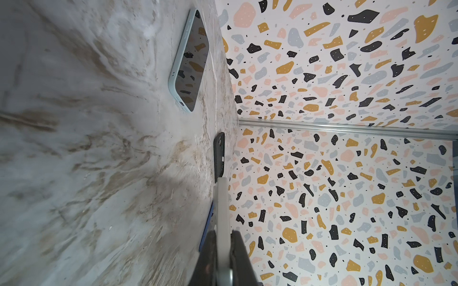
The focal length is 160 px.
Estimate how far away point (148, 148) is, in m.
0.202
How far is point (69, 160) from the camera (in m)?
0.121
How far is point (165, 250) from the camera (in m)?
0.266
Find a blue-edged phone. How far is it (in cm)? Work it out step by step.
Location: (185, 79)
Endpoints: (179, 102), (200, 16)
Size in pixels = sqrt((200 - 179)^2 + (102 - 16)^2) = 89 px
Real size ≈ 15.3 cm
Depth = focal length * real size / size in pixels = 160 * 15.3 / 89 = 27.5 cm
